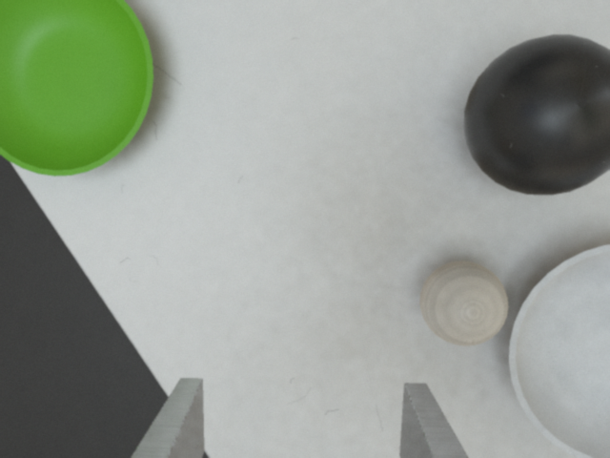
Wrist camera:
* **distance between the ball at pixel <463, 303> and the spot at <327, 431> (millimetres):** 109
* **distance between the bowl at pixel <71, 83> and the spot at <308, 260> (millimetres):** 159
* **distance between the spot at <180, 354> and the spot at <152, 331> (millimetres):** 20
